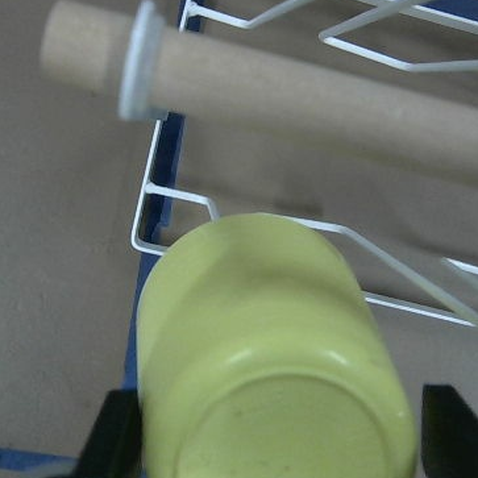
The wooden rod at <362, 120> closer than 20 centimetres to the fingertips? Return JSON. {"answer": true}
